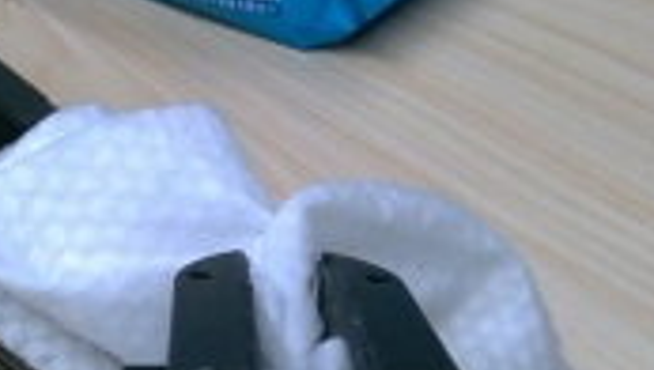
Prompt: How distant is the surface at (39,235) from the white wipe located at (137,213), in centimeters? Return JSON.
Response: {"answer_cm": 1.5}

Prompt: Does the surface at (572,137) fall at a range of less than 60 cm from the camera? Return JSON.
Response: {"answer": true}

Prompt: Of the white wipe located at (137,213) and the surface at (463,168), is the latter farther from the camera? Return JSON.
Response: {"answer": true}

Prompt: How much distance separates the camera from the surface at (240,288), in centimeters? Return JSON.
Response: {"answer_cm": 9.1}

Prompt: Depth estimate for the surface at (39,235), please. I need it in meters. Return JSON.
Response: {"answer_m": 0.113}

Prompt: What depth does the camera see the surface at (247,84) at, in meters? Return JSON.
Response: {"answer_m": 0.276}

